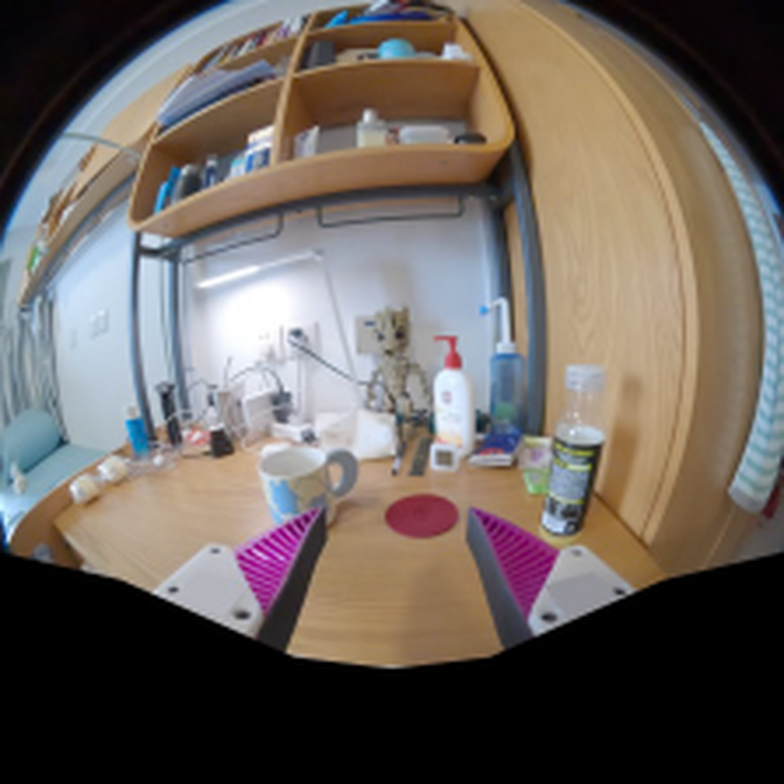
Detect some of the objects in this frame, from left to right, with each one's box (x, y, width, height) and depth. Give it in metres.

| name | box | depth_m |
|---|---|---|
| clear bottle with black label | [206, 388, 28, 70] | 0.548 |
| blue and white mug | [259, 448, 98, 77] | 0.297 |
| white tissue pack | [315, 410, 81, 48] | 0.520 |
| wooden Groot figurine | [368, 308, 62, 108] | 0.579 |
| red round coaster | [385, 494, 73, 45] | 0.348 |
| white pump bottle | [434, 336, 42, 119] | 0.480 |
| blue plastic bottle | [480, 298, 48, 136] | 0.520 |
| green packet | [522, 438, 31, 56] | 0.450 |
| clear bottle with black label | [542, 364, 64, 172] | 0.237 |

